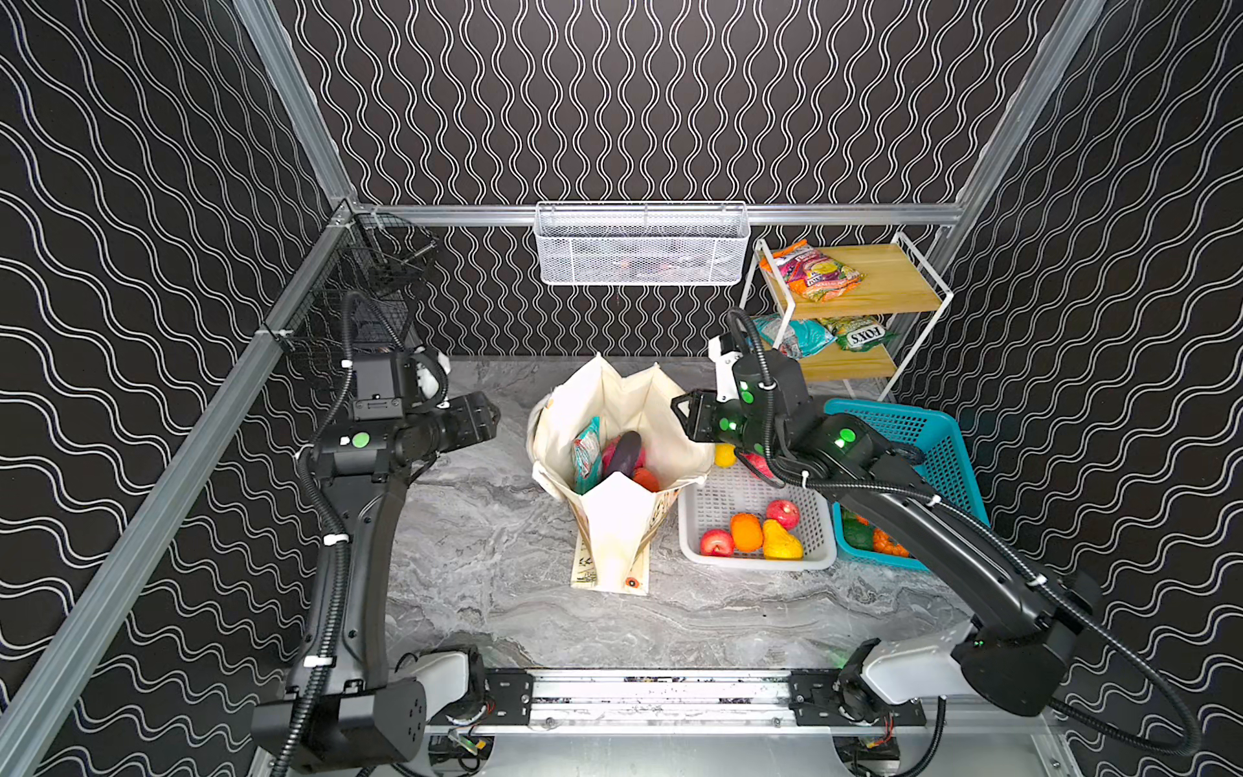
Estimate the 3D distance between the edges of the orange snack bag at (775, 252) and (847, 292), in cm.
14.9
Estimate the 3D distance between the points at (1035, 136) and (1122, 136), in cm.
17.4
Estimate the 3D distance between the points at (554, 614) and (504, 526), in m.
0.198
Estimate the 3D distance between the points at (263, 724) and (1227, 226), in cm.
103.0
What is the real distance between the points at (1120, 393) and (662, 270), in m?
0.687
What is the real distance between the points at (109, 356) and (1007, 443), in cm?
183.5
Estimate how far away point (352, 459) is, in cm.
45.5
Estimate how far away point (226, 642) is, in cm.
65.6
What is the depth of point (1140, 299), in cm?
61.4
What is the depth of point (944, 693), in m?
0.545
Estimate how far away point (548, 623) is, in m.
0.833
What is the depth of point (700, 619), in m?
0.842
